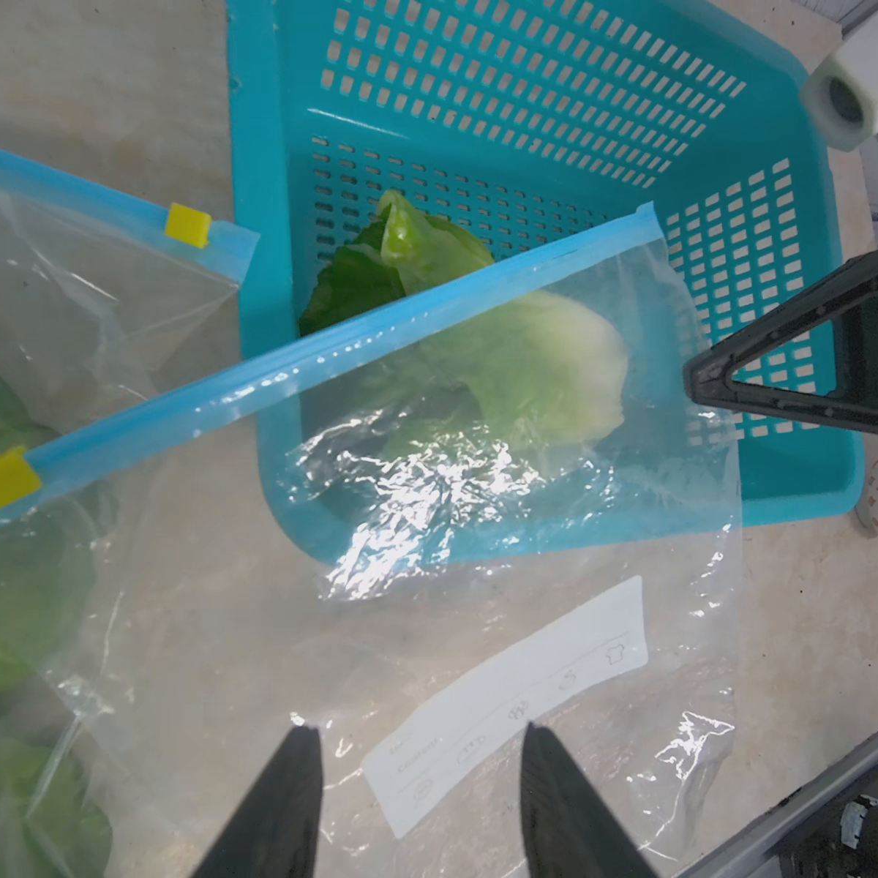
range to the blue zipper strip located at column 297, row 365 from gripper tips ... 9.1 centimetres
